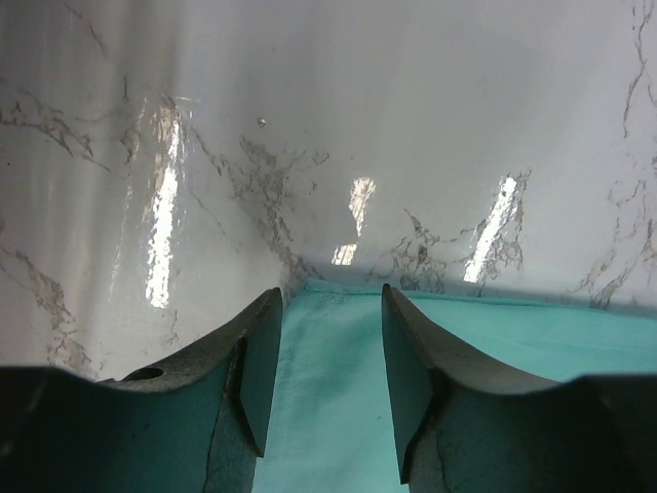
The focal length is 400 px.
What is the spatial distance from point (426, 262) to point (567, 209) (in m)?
0.070

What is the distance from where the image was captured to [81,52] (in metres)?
0.127

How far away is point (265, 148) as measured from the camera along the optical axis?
0.490ft

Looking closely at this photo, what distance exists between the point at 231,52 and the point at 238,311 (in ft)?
0.337

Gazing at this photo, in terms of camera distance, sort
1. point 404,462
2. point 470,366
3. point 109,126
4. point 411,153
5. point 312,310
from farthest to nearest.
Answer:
point 312,310 > point 411,153 > point 109,126 > point 404,462 > point 470,366

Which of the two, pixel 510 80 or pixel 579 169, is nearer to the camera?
pixel 510 80

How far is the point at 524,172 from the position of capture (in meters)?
0.171

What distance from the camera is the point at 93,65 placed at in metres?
0.129

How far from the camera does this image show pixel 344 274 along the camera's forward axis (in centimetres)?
17.7

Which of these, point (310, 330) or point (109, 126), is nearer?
point (109, 126)

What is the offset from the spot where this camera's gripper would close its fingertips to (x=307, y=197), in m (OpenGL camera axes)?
(-0.009, 0.039, -0.011)

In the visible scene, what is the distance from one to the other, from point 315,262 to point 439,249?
0.056m

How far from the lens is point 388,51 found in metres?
0.143

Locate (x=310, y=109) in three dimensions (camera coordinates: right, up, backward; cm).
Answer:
(-0.9, 5.1, -14.6)

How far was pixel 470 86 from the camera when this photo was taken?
0.153 m

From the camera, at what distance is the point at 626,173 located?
0.180 m

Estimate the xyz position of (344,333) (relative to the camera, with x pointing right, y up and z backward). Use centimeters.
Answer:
(0.5, -4.0, -19.1)

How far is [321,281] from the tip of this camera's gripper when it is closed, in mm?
28

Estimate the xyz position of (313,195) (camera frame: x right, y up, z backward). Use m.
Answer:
(-0.008, 0.021, -0.160)

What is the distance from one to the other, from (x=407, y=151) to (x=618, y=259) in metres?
0.130

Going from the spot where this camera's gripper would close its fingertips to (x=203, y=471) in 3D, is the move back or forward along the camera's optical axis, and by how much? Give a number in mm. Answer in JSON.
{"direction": "back", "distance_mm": 81}

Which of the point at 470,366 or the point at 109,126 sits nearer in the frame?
the point at 470,366

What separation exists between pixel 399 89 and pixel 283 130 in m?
0.046

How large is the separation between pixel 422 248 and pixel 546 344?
10.0cm

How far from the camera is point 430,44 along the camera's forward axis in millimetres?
144

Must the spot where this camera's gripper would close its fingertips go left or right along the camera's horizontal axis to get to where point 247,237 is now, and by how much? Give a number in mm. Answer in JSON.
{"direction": "left", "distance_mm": 33}

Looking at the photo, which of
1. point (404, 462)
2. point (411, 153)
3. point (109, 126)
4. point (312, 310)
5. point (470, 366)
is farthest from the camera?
point (312, 310)
